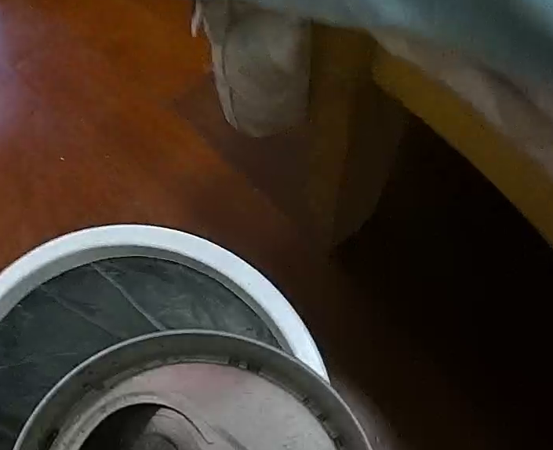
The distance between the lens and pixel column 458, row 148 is 26.4 cm.
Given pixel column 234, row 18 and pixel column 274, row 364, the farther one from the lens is pixel column 234, row 18.
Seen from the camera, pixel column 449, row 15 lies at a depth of 9.9 cm.
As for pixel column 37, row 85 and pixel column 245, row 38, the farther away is pixel column 37, row 85.
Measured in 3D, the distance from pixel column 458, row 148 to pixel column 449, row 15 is 17.7 cm.
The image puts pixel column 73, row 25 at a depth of 74.8 cm.
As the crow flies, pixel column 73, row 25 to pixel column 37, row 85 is 14.0 cm.
